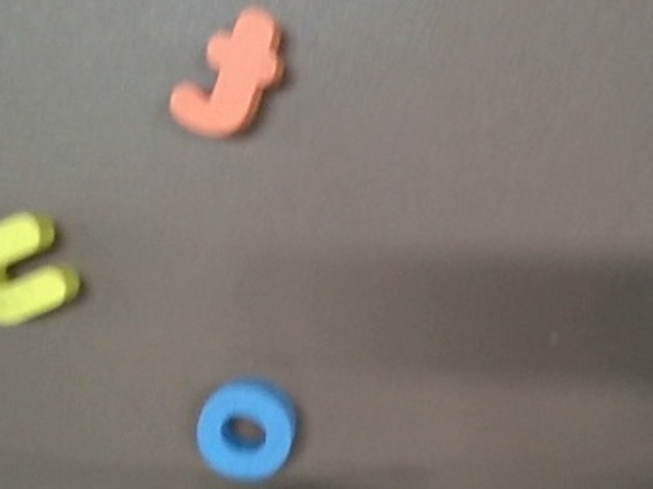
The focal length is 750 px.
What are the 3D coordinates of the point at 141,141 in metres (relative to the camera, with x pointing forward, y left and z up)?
(0.191, 0.045, 0.025)

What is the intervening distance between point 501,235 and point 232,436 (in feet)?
0.285

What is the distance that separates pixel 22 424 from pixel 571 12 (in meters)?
0.176

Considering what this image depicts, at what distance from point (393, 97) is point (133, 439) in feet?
0.371

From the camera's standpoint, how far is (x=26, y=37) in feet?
0.628

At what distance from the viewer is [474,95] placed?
17.7cm

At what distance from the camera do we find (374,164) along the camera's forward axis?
0.183 metres

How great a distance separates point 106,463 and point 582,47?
16.3cm

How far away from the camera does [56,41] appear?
0.190 metres

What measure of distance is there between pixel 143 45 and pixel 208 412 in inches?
3.64

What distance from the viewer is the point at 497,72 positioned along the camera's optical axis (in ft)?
0.576

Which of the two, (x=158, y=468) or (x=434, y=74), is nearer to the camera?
(x=434, y=74)

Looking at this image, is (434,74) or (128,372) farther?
(128,372)

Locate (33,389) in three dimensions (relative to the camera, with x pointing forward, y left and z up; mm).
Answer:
(205, 78, -39)

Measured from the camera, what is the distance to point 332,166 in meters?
0.185

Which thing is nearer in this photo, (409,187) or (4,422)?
(409,187)

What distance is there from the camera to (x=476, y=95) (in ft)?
0.581

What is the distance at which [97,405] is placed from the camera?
203mm

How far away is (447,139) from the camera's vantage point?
179 mm

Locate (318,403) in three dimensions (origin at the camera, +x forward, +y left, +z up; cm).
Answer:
(19.4, 0.2, -4.1)

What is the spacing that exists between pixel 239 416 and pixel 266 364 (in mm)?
16
